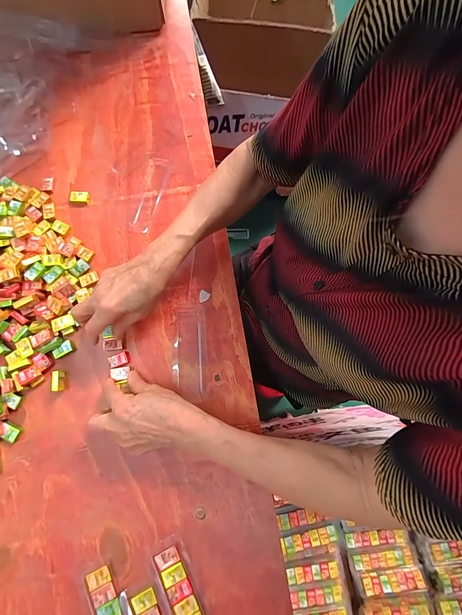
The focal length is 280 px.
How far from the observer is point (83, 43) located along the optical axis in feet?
1.645

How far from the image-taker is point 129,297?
0.316 metres

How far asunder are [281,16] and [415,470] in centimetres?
164.7

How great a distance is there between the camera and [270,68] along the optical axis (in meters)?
1.004

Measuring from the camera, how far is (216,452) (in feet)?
0.958

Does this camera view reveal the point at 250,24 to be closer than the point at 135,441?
No

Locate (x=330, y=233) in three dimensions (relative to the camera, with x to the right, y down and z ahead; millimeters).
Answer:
(103, -77, 290)

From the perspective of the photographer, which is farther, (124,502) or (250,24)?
(250,24)

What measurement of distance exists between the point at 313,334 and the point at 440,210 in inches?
6.67

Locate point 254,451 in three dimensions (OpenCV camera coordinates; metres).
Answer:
(0.024, 0.148, 0.289)

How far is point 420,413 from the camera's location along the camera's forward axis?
0.236 metres

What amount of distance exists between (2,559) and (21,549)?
2.3 cm

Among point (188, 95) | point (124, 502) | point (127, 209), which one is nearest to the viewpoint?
point (124, 502)

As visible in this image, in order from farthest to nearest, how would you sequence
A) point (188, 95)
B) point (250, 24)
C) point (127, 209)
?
point (250, 24) → point (188, 95) → point (127, 209)

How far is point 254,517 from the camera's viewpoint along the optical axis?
33.8cm

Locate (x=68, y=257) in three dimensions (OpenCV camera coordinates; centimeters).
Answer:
(-23.5, -7.3, 40.6)

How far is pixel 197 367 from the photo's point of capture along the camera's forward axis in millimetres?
381

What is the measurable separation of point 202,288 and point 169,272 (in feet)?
0.285

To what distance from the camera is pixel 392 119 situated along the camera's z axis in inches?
7.88

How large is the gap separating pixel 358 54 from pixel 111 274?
30.6cm

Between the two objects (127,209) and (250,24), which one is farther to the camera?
(250,24)

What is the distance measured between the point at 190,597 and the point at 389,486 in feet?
0.846

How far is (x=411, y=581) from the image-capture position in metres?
0.558
